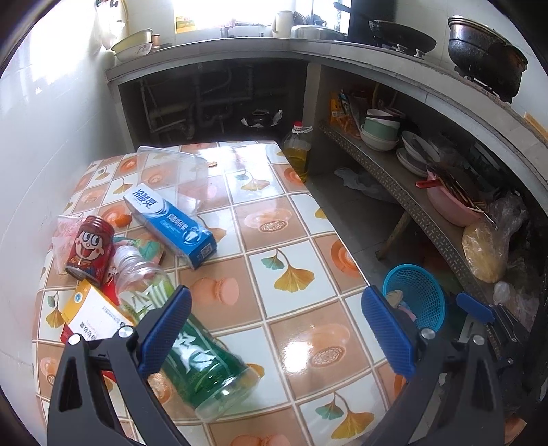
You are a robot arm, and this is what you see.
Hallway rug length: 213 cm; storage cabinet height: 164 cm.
(1) Find the depth of the blue toothpaste box at column 170, row 225.
Solution: The z-distance from the camera to the blue toothpaste box at column 170, row 225 is 269 mm.
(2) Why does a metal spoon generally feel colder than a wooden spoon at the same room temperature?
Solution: Metal conducts heat away from the skin more quickly than wood does.
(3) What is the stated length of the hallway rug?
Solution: 213 cm.
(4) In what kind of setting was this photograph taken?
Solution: A kitchen or cooking area.
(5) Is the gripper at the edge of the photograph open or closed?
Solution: It appears to be open.
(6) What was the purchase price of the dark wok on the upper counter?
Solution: The price of the wok cannot be determined from the photograph.
